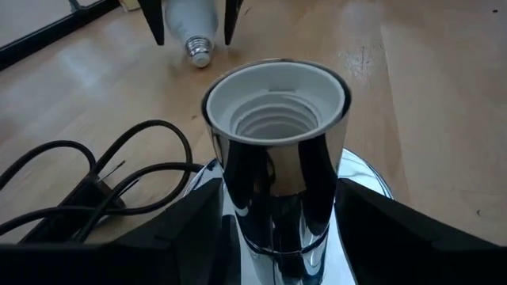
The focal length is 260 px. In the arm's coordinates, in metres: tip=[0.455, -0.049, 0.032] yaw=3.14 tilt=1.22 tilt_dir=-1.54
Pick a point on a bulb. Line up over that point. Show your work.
Bulb: at (191, 14)
Spot straight below the gripper: (281, 230)
Offset right in the image ≈ -0.076 m
Offset up in the image ≈ 0.223 m
Image right, in the arm's axes = (cos(yaw), sin(yaw)) = (cos(3.14), sin(3.14)) = (-1.000, 0.002)
Image up, in the arm's axes = (-sin(yaw), cos(yaw)) = (-0.002, -1.000)
Move = offset right × image right + offset up × image up = -0.076 × (-1.000, 0.002) + 0.223 × (-0.002, -1.000) = (0.076, -0.223) m
New position = tip + move = (0.455, -0.049) + (0.076, -0.223) = (0.531, -0.272) m
Distance to move = √(0.076² + (-0.223)²) = 0.236 m
Lined up before moving (within 0.02 m)? 0.236 ≥ 0.02, so no
